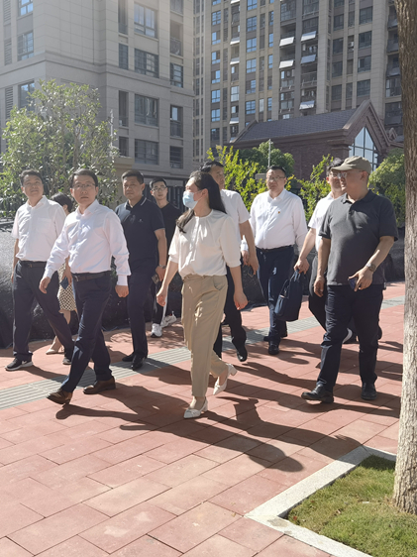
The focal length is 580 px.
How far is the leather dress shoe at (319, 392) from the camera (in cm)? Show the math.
Edge pixels: (301, 394), (333, 398)
Actual size across the view ≈ 23.2 cm
Size in pixels = √((333 − 301)² + (398 − 394)²) = 32 px
Distance from the camera = focal length × actual size / size in pixels = 580 × 23.2 / 32 = 420.5 cm
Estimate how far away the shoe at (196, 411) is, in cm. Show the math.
Edge pixels: (185, 410), (207, 410)
Actual size across the view ≈ 14.7 cm
Size in pixels = 207 − 185 = 22 px
Distance from the camera = focal length × actual size / size in pixels = 580 × 14.7 / 22 = 387.5 cm
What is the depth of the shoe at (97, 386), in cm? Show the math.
Edge pixels: (83, 391), (115, 382)
Actual size across the view ≈ 26.4 cm
Size in pixels = √((115 − 83)² + (391 − 382)²) = 33 px
Distance from the camera = focal length × actual size / size in pixels = 580 × 26.4 / 33 = 464.0 cm
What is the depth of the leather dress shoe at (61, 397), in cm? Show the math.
Edge pixels: (48, 394), (70, 401)
Actual size across the view ≈ 15.8 cm
Size in pixels = √((70 − 48)² + (401 − 394)²) = 23 px
Distance from the camera = focal length × actual size / size in pixels = 580 × 15.8 / 23 = 398.4 cm
